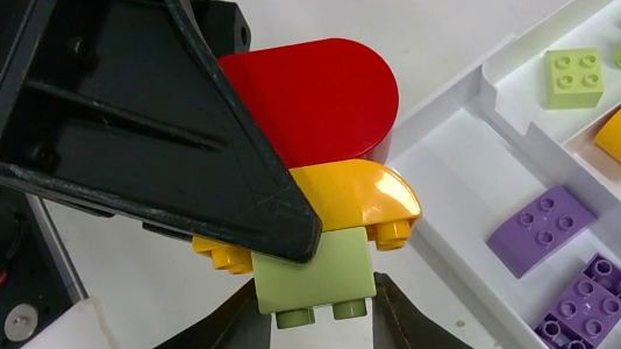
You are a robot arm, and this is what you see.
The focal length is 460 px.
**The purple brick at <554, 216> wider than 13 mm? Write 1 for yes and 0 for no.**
1

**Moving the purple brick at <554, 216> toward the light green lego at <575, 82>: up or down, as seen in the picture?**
up

